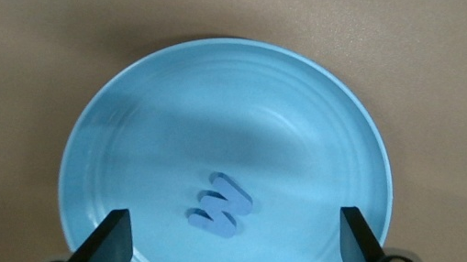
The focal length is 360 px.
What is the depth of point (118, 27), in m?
0.215
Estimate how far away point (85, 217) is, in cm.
21.7
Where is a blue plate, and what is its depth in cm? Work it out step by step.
Position in the image: (242, 109)
Endpoints: (61, 170), (389, 170)
Size in the image = 389 - 61 = 328 px
True size ≈ 19.1 cm
Depth = focal length * true size / size in the image = 360 * 19.1 / 328 = 21.0 cm
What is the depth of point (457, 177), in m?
0.236
